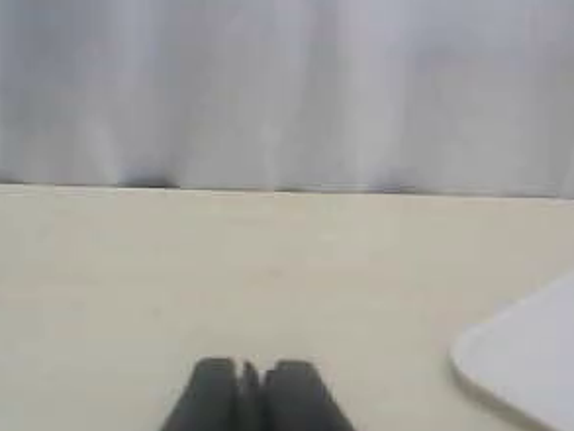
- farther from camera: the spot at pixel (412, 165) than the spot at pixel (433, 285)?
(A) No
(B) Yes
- B
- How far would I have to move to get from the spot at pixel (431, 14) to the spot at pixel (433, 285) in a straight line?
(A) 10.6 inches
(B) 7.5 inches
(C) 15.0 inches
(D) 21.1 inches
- B
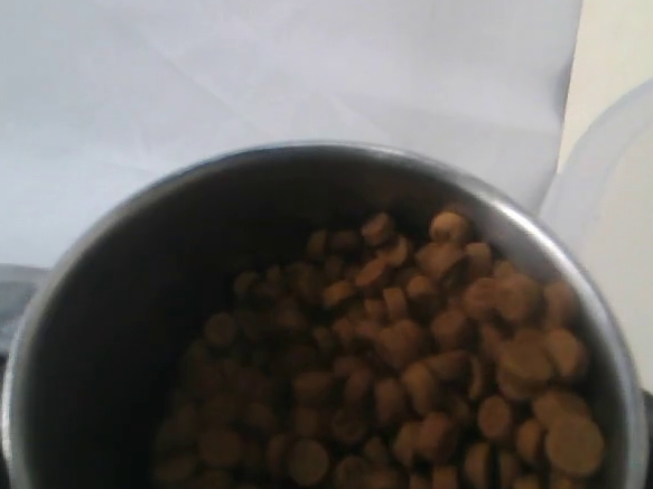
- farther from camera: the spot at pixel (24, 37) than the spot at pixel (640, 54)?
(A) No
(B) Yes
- A
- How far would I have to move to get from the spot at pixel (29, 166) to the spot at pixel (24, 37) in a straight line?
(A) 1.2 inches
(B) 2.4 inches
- B
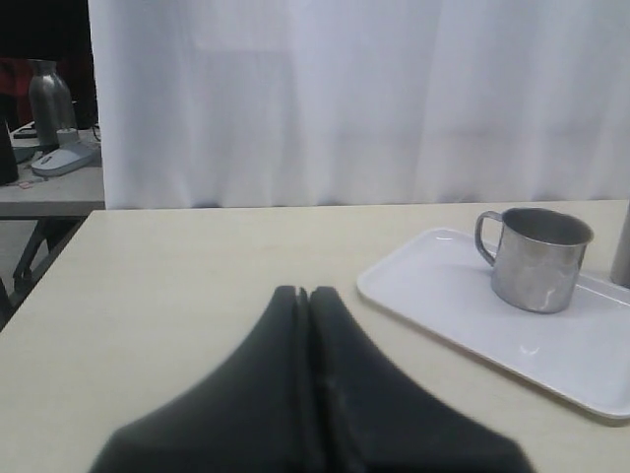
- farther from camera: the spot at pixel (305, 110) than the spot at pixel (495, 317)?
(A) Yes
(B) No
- A
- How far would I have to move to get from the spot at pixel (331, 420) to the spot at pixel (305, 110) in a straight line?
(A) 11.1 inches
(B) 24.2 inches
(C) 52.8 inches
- B
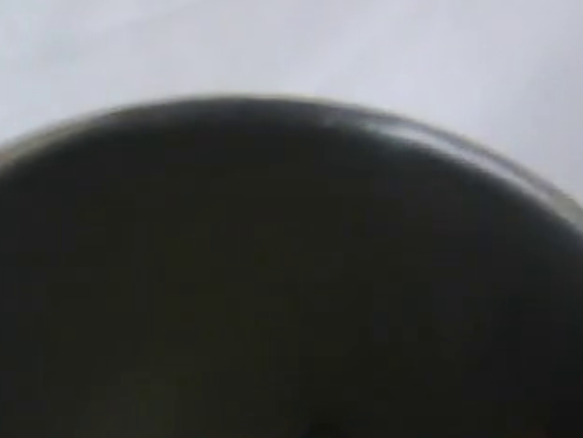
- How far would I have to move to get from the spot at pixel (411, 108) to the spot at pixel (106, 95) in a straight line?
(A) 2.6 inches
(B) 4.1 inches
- B
